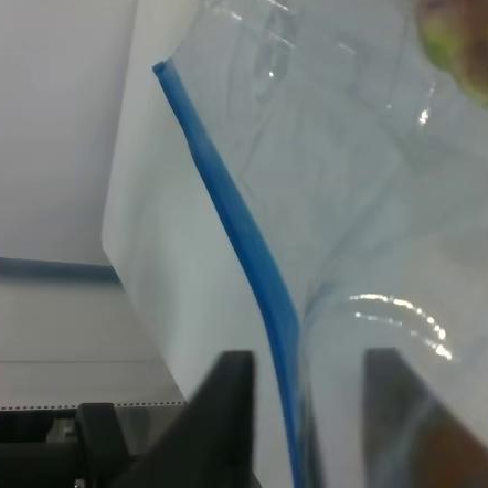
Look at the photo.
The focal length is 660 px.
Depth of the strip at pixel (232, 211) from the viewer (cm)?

Depth: 45.2 cm.

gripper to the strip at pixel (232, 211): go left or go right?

Left.

